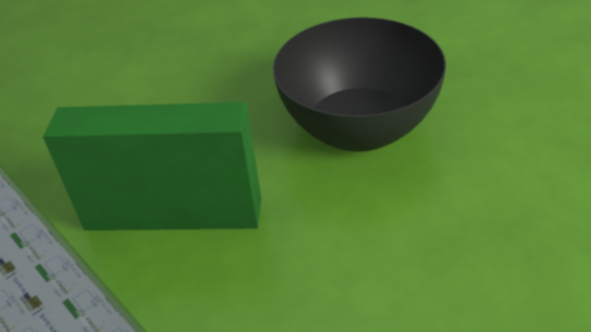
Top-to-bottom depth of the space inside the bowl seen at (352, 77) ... 2.6 in
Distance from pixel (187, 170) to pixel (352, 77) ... 9.7 in
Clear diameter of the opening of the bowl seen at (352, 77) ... 6.3 in
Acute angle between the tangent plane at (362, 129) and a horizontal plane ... 79°
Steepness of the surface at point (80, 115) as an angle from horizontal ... 0°
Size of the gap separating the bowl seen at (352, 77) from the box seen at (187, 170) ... 2.3 in
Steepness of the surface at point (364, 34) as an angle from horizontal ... 77°
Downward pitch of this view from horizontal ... 43°
